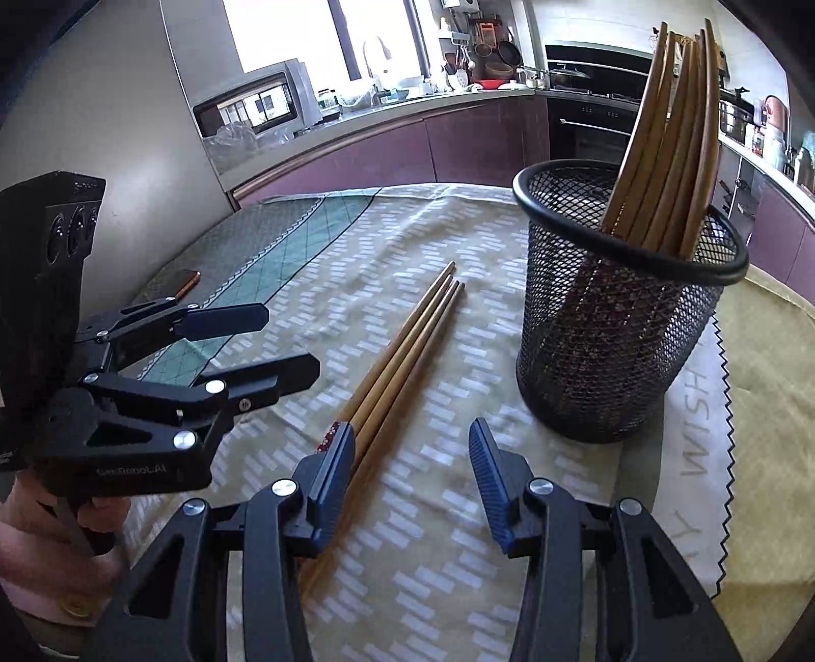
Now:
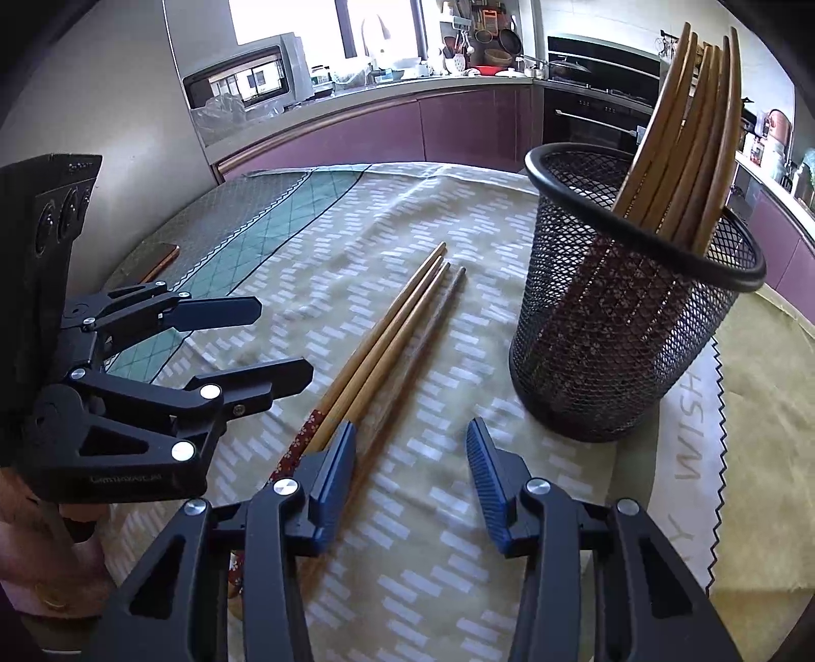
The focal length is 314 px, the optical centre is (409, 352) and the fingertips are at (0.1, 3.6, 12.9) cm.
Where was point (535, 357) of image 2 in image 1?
[539, 365]
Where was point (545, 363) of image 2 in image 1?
[549, 370]
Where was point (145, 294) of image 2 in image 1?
[156, 308]
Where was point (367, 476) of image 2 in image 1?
[383, 481]
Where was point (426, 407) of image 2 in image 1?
[438, 416]
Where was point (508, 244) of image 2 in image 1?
[513, 259]
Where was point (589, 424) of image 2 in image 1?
[594, 426]
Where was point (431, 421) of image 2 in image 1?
[443, 429]
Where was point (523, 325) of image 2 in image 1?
[526, 336]
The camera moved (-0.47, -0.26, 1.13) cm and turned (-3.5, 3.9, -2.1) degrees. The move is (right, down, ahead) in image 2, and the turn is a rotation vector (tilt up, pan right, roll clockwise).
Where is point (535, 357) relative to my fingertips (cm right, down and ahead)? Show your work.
Match in image 1: (539, 365)
Lens distortion: small
With the camera's turn undone = (539, 365) rotated by (3.5, -3.9, 2.1) degrees = (514, 350)
Disparity in x = 514 - 535 = -21 px
Pixels from centre = 514 - 409 = 105 px
Depth = (focal length · move right - pixels from centre · move ahead) / disparity = (314 · (-0.47) - 105 · 1.13) / (-21) = (-147.58 - 118.65) / (-21) = -266.23 / (-21) = 12.7 cm
Right of the camera ≈ 5.4 cm
Down from the camera ≈ 0.2 cm
From the fingertips = (right, down, depth) - fingertips = (5.4, 0.2, 12.7) - (0.1, 3.6, 12.9) = (5.3, -3.4, -0.2) cm
Between the fingers? no
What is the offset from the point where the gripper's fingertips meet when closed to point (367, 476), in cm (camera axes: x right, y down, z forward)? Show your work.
Match in image 1: (383, 481)
Lens distortion: small
With the camera's turn undone = (383, 481) rotated by (3.5, -3.9, 2.1) degrees = (358, 459)
Disparity in y = 459 - 476 = -17 px
Pixels from centre = 459 - 352 = 107 px
Depth = (focal length · move down - pixels from centre · move ahead) / disparity = (314 · (-0.26) - 107 · 1.13) / (-17) = (-81.64 - 120.91) / (-17) = -202.55 / (-17) = 11.9 cm
Right of the camera ≈ -1.7 cm
Down from the camera ≈ 5.0 cm
From the fingertips = (right, down, depth) - fingertips = (-1.7, 5.0, 11.9) - (0.1, 3.6, 12.9) = (-1.8, 1.4, -1.0) cm
Between the fingers? maybe
